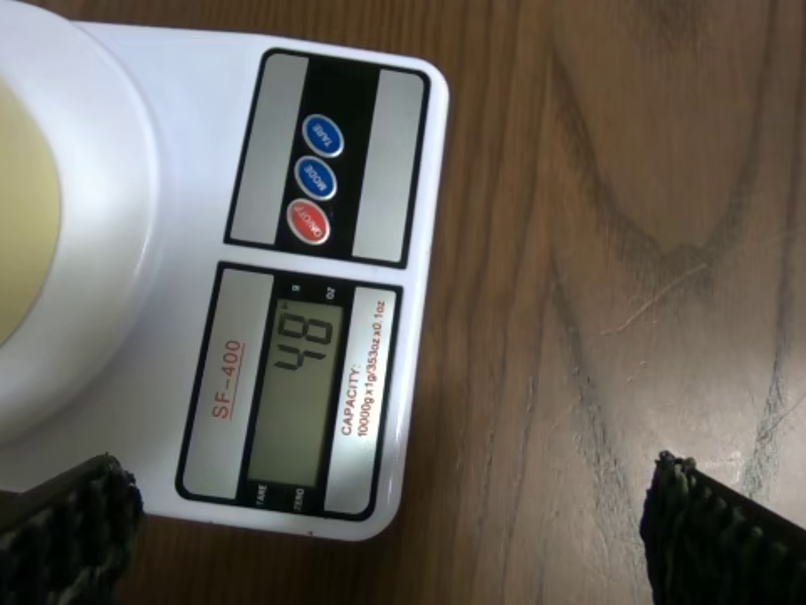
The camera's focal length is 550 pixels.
**Question:** Fingers open to 10 millimeters. Is the display too wide for them?
**Answer:** Yes

**Question:** right or left: to end up in the horizontal centre of the frame, which way does the white scale @ x=207, y=358 move?
**Answer:** Right

